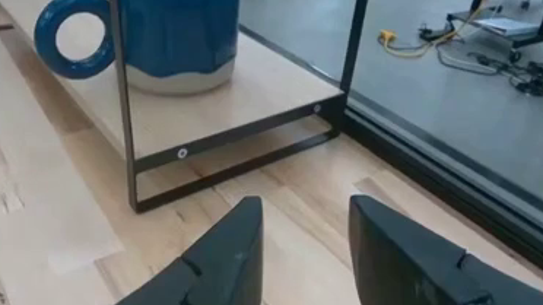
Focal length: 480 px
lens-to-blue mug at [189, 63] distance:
0.38 m
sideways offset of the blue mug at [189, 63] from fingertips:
0.07 m to the left
